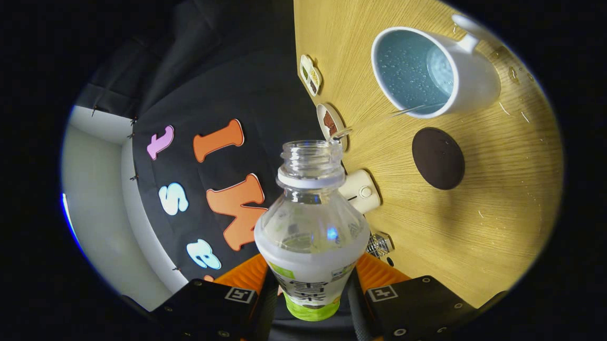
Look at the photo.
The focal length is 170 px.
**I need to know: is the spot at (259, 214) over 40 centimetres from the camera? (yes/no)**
yes

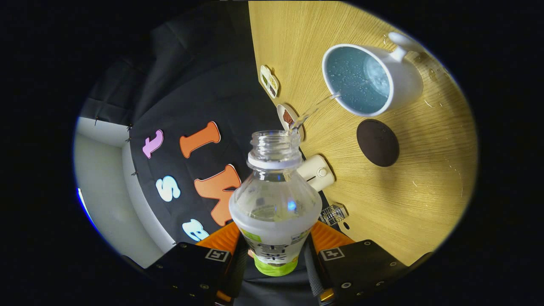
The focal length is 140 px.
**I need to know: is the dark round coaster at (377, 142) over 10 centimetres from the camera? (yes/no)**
yes

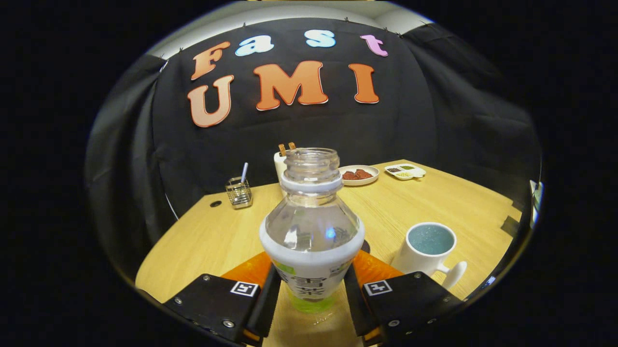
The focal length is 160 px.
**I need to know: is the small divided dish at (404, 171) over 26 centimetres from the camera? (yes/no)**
yes

